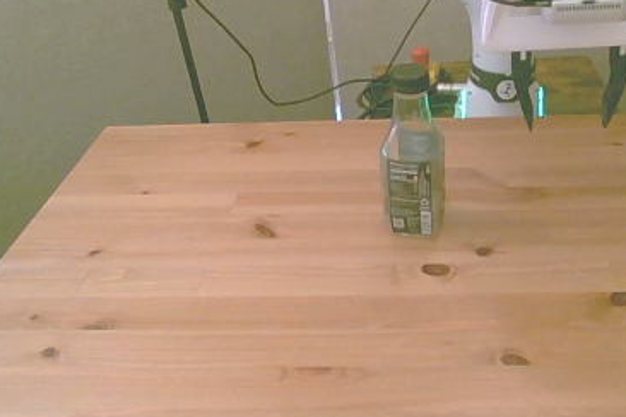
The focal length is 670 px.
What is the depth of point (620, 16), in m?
0.696
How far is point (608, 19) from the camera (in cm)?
69.8
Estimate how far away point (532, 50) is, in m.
0.721
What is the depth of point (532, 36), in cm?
70.7
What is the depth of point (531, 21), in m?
0.701
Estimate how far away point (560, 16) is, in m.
0.698
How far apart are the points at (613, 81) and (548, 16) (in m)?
0.107
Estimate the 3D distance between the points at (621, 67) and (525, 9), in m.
0.126
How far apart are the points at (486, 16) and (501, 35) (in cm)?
2.7
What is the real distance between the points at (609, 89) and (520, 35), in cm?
12.0
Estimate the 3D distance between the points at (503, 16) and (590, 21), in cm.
9.1
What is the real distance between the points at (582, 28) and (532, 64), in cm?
6.3
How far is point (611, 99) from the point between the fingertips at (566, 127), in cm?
5.8
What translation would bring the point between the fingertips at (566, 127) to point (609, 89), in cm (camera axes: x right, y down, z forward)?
3.9, -3.9, -3.2
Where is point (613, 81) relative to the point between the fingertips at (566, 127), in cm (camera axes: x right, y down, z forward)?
4.2, -4.8, -3.6
